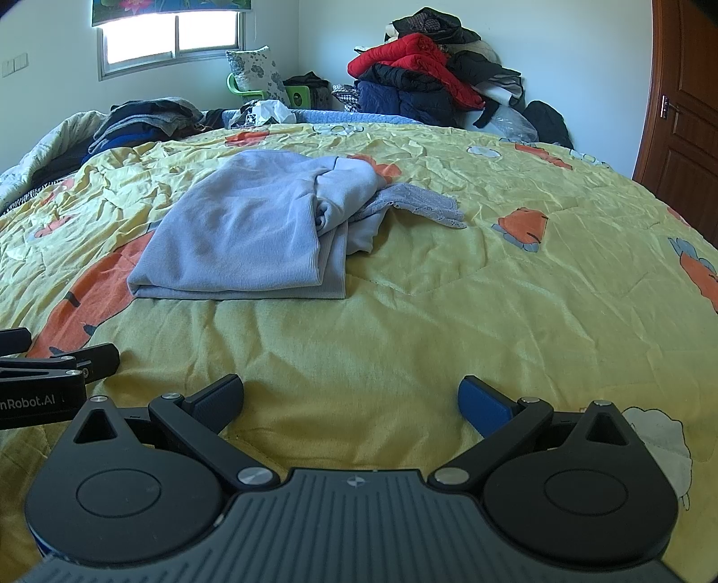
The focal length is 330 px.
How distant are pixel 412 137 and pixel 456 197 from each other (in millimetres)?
305

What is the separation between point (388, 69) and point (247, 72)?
3.334ft

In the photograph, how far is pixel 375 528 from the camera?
4.2cm

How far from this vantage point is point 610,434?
0.064 m

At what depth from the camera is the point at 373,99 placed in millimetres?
1347

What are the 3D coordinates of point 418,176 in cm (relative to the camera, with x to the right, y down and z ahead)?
(7.5, -14.5, 37.3)

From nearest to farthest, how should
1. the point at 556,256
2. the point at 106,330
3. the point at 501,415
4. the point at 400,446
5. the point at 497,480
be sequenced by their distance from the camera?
1. the point at 497,480
2. the point at 501,415
3. the point at 400,446
4. the point at 106,330
5. the point at 556,256

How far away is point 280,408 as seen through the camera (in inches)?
5.44

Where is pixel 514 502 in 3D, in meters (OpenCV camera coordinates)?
(0.028, 0.035, 0.045)

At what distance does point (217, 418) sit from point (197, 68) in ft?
8.206

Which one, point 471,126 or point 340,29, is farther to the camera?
point 340,29

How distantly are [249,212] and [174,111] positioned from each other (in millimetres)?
662

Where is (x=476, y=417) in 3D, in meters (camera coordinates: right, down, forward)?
(0.048, 0.047, 0.120)

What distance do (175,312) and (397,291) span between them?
0.454 feet

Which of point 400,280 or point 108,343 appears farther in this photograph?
point 400,280

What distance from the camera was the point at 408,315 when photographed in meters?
0.185

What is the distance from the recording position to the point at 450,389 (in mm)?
147

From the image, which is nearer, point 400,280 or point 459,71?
point 400,280

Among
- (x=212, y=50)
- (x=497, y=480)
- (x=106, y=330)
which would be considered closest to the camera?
(x=497, y=480)

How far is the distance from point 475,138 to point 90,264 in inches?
26.75

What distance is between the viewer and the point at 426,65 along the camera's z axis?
1.216 m

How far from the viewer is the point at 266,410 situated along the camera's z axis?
0.137 meters

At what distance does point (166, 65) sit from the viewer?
1529mm
